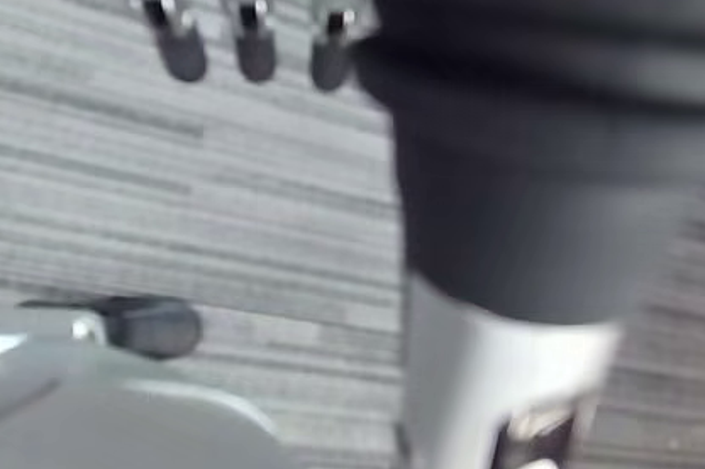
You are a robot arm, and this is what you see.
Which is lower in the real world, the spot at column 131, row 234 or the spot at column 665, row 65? The spot at column 131, row 234
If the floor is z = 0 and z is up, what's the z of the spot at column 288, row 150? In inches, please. ~0.0 inches
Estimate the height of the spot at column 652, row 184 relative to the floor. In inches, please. ~22.2 inches
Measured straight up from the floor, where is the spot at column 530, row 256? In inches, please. ~21.8 inches
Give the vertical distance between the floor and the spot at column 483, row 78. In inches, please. ~22.1 inches
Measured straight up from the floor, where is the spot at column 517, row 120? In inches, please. ~22.1 inches
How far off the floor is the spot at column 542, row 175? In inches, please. ~22.0 inches
